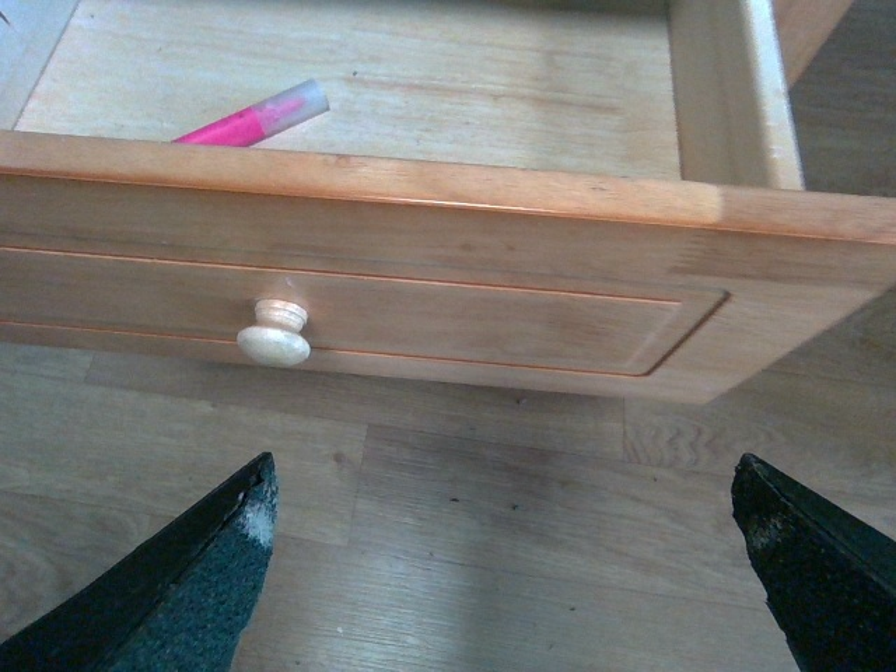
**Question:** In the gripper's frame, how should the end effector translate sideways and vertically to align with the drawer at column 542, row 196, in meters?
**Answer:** Shift 0.015 meters right and 0.032 meters up.

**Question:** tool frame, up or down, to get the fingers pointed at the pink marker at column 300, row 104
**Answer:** Move up.

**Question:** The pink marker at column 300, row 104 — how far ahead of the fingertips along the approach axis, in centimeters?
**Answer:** I'd say 22.2 centimeters.

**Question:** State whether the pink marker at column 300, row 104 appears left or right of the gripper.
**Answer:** Left for the pink marker at column 300, row 104.

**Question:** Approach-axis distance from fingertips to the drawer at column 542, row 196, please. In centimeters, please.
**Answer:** 6.0 centimeters or so.

